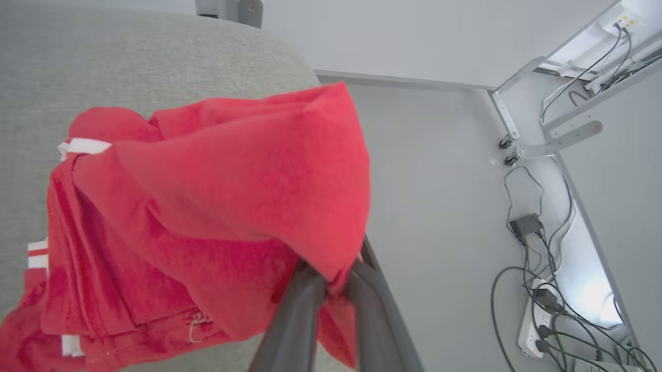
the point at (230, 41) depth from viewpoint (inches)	12.3
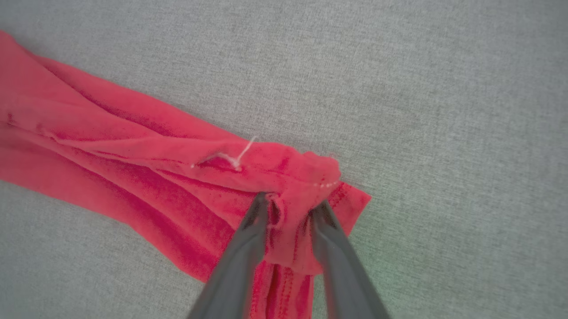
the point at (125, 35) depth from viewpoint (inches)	7.5
